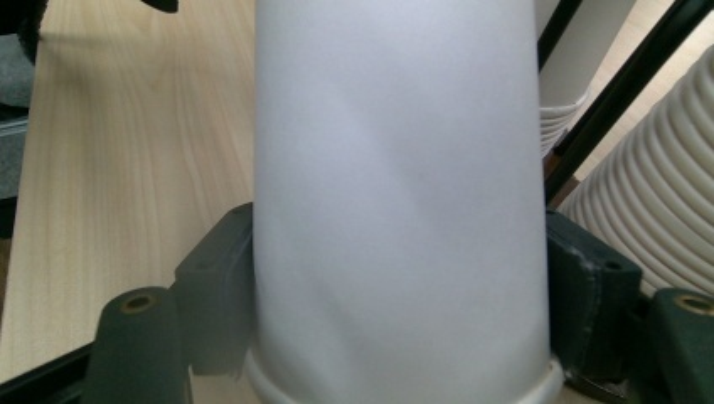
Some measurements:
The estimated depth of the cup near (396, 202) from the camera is 6.1 cm.
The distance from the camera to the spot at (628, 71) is 10.1 cm.
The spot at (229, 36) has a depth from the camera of 27.6 cm.
